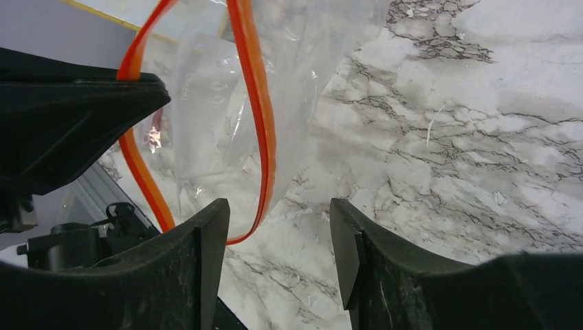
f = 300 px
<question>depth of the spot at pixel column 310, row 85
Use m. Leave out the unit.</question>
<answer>0.341</answer>
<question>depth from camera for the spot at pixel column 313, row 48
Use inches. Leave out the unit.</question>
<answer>13.3</answer>
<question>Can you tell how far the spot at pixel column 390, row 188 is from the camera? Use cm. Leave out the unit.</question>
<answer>28.8</answer>
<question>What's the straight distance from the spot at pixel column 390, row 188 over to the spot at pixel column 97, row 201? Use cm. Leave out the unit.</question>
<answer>54.4</answer>
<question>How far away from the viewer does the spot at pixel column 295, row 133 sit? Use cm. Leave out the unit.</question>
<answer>34.7</answer>
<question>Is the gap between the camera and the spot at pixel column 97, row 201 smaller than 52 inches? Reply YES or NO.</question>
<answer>YES</answer>
